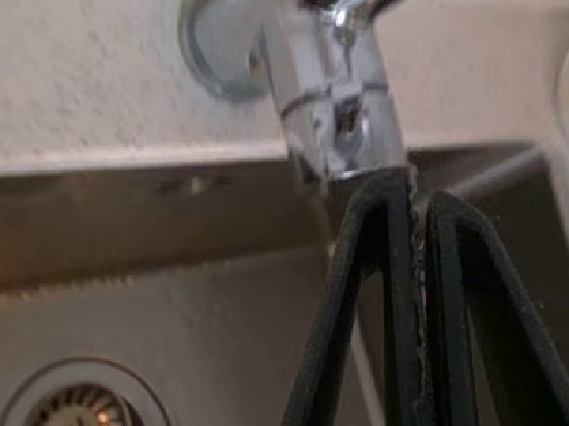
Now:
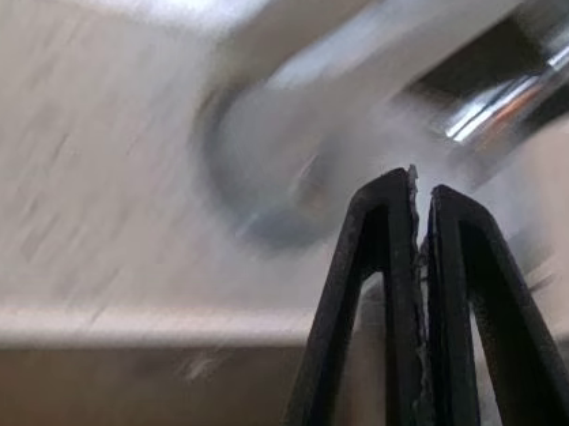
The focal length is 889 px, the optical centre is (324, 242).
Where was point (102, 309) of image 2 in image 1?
[143, 145]
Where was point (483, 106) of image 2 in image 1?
[345, 4]
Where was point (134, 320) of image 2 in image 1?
[161, 150]
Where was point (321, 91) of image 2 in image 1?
[255, 0]
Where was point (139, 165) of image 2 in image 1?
[149, 58]
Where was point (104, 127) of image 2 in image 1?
[125, 37]
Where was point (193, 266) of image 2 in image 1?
[190, 116]
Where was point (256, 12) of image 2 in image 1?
out of view
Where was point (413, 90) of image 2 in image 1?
out of view
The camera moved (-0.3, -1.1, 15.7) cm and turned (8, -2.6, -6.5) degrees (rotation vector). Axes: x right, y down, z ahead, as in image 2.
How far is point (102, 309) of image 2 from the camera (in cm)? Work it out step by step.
In image 1: (143, 145)
Lens distortion: small
Without the rotation = (143, 145) rotated by (-8, 2.6, 6.5) degrees = (191, 252)
Shift in x = 191 − 102 = 89 px
Pixels from centre = 191 − 324 = -133 px
Depth = (focal length × move right − pixels from centre × move ahead) / shift = (889 × (-0.3) − (-133) × 15.7) / 89 = (-266.7 − (-2088.1)) / 89 = 1821.4 / 89 = 20.5 cm
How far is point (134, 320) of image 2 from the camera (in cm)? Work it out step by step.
In image 1: (161, 150)
Lens distortion: small
Without the rotation = (161, 150) rotated by (-8, 2.6, 6.5) degrees = (207, 259)
Shift in x = 207 − 134 = 73 px
Pixels from centre = 207 − 324 = -117 px
Depth = (focal length × move right − pixels from centre × move ahead) / shift = (889 × (-0.3) − (-117) × 15.7) / 73 = (-266.7 − (-1836.9)) / 73 = 1570.2 / 73 = 21.5 cm
